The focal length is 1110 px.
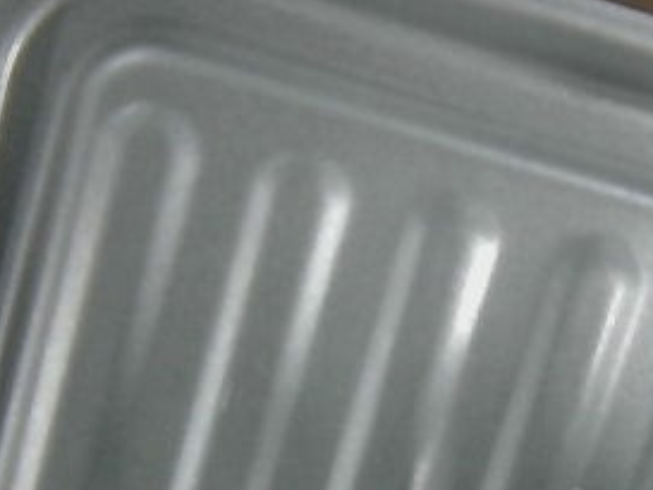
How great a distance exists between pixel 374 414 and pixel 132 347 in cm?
3.3

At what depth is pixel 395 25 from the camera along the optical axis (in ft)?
0.47

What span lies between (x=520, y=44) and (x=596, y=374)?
4.4 cm

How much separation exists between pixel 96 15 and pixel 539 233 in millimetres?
62

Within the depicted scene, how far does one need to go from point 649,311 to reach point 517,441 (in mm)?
25

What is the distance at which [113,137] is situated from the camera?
147mm

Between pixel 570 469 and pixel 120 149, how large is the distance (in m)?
0.07

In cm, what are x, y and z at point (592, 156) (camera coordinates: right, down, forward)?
(3.4, -1.1, 14.3)

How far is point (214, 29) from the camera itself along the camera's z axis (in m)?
0.14

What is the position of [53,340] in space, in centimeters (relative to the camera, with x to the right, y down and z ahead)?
(-3.6, 1.3, 14.9)

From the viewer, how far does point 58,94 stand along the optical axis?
147 millimetres

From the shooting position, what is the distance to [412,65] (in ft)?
0.47

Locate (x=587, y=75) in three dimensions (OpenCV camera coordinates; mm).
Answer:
(33, -21, 141)

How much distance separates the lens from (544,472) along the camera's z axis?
0.15 m

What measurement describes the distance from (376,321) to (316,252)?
0.039 ft

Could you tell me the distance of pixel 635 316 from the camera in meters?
0.14

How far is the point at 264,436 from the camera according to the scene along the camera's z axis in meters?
0.15

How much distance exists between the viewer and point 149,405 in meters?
0.15
